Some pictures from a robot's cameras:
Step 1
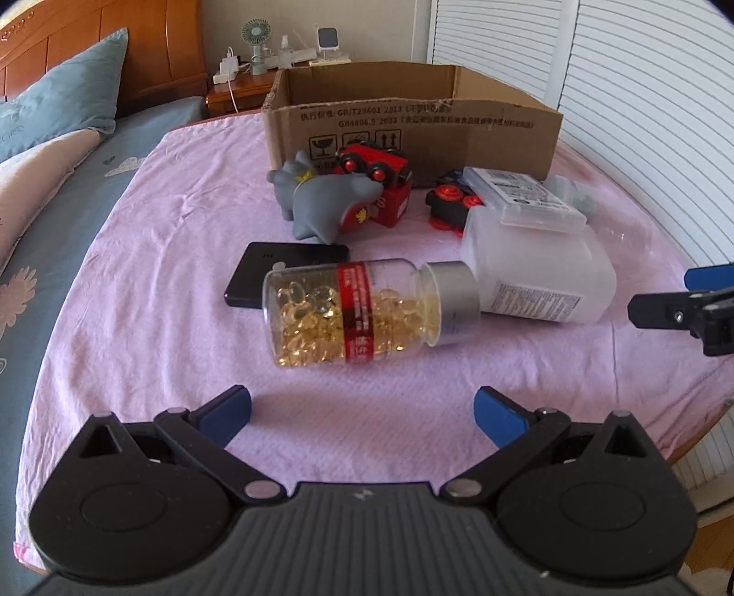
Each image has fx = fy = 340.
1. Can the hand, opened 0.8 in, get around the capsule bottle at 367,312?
no
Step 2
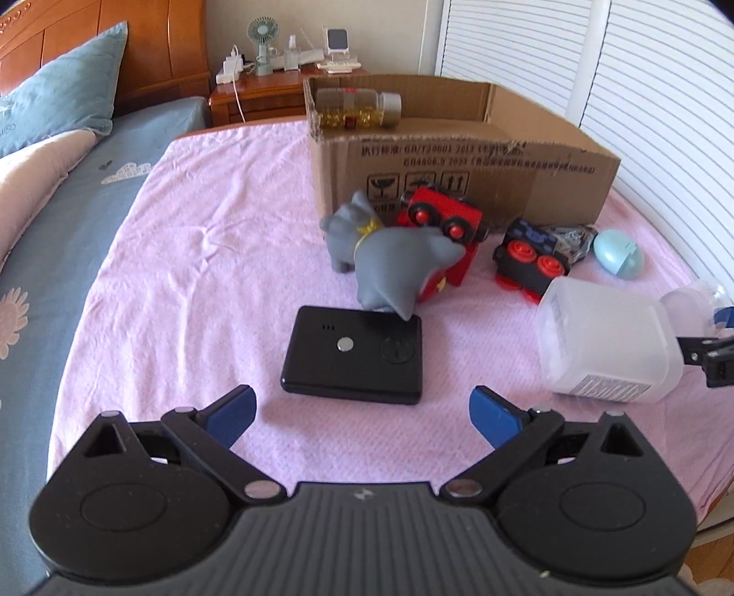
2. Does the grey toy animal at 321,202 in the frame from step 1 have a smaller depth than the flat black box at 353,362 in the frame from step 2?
no
